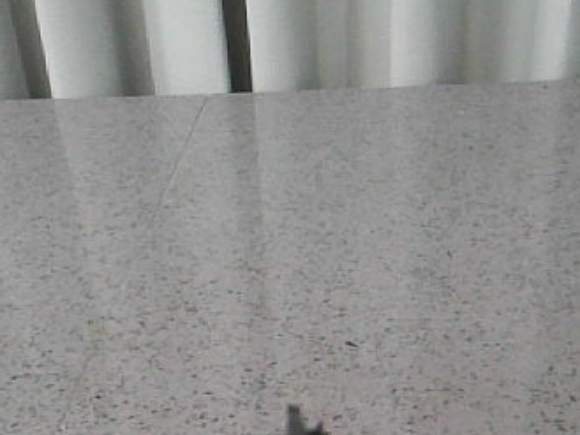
what depth is the surface at [104, 212] at Answer: It's 54.4cm away.
What distance separates the surface at [237, 333] from the camera? Answer: The camera is 41.5cm from the surface at [237, 333].
How long would a straight line from the surface at [2, 337] to the surface at [104, 212] be? Answer: 13.7cm
From where this photo was taken, how far away is the surface at [251, 127]? Answer: It's 65.9cm away.
In this image, which is closer: the surface at [392, 393] or the surface at [471, 159]? Answer: Closer: the surface at [392, 393]
